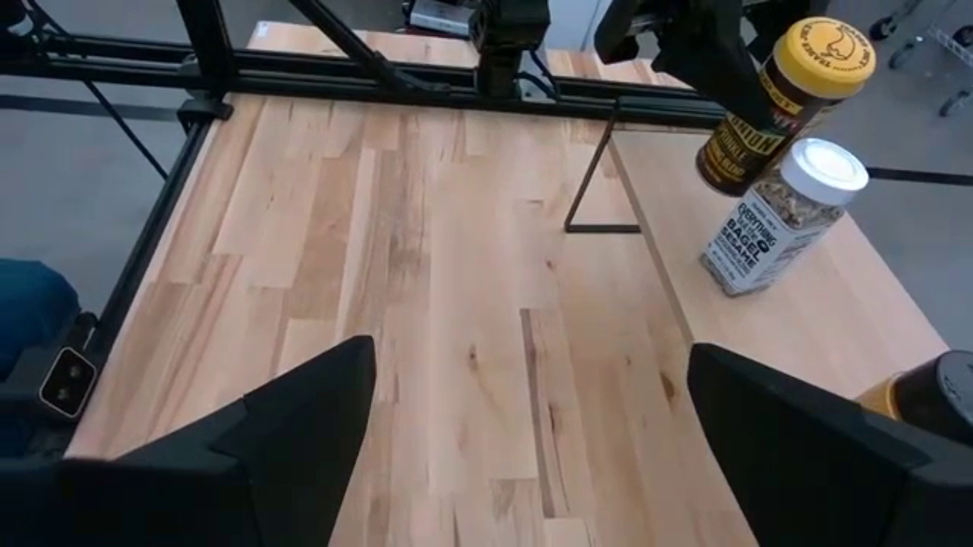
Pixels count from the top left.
Tell me if the white-lidded jar near 792,205 would slide into a 0.02 m opening without touching the sides. Reply YES or NO. -> NO
What is the Euclidean distance between the tan-lidded jar near 818,67 and the lid near 823,169? In m, please. Digits only. -> 0.057
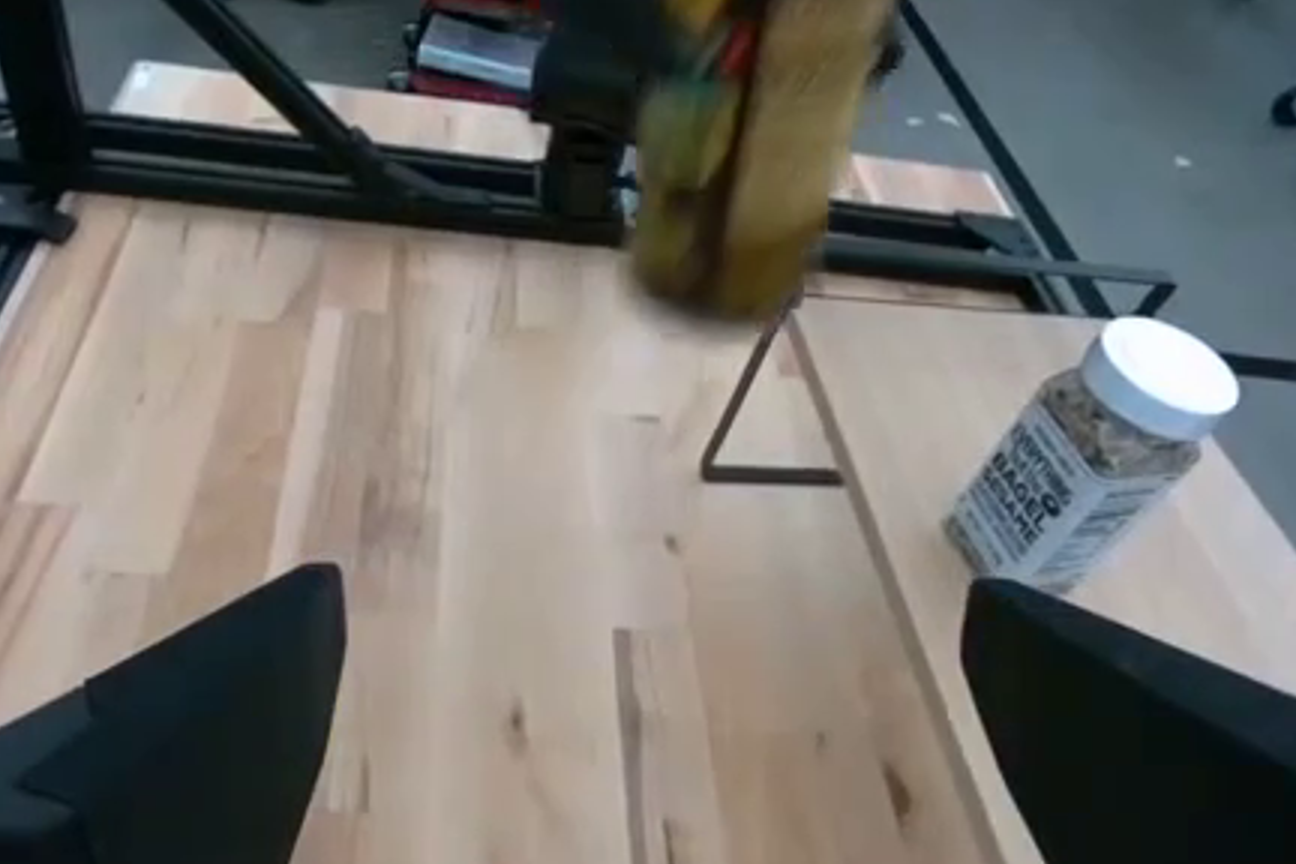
What is the Euclidean distance between the white-lidded jar near 1093,454 and the lid near 1153,370? In m, please. Digits only. -> 0.032
